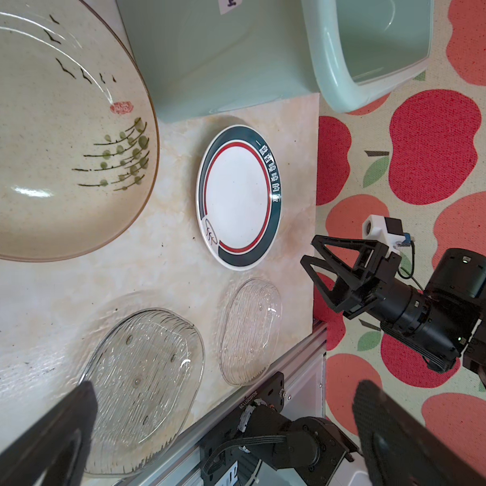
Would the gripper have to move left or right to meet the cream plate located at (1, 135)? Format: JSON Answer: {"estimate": "left"}
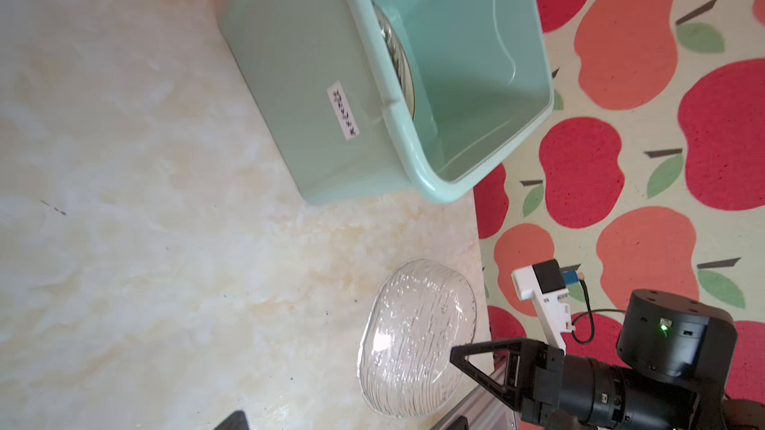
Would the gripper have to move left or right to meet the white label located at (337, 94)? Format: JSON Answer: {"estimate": "left"}
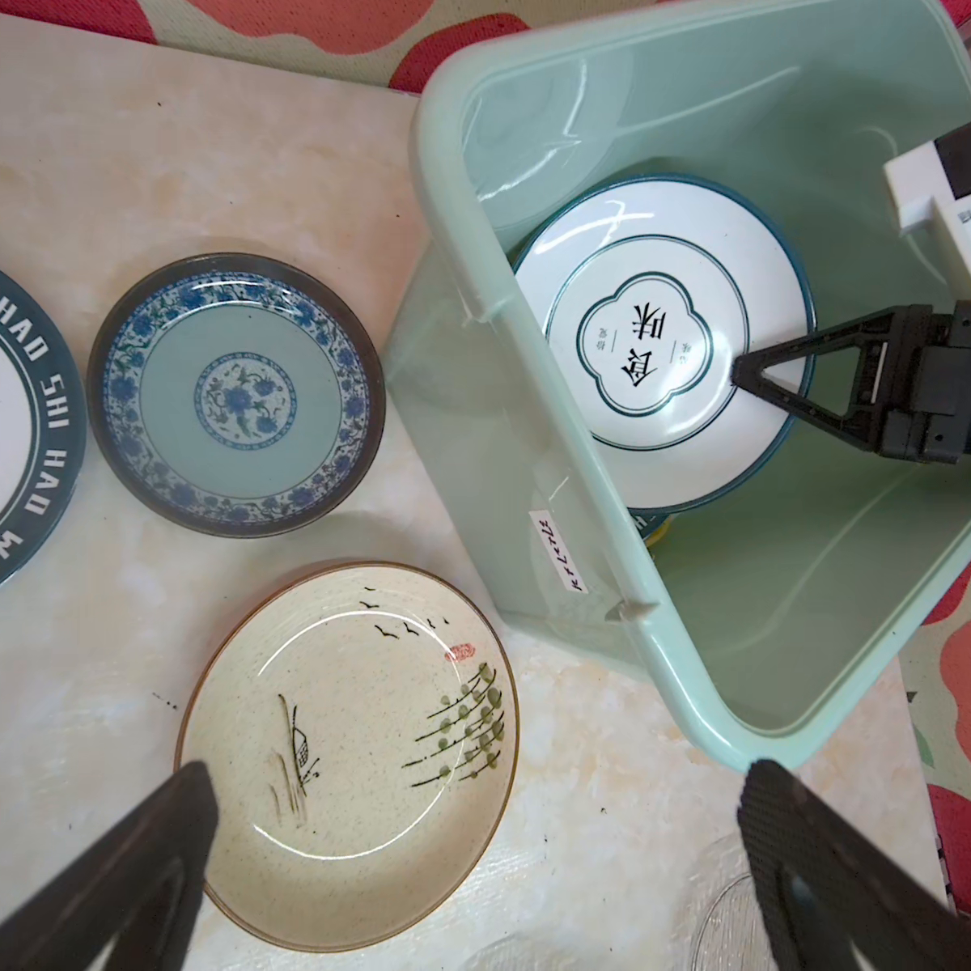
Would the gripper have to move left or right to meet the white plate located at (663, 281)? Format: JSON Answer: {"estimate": "right"}
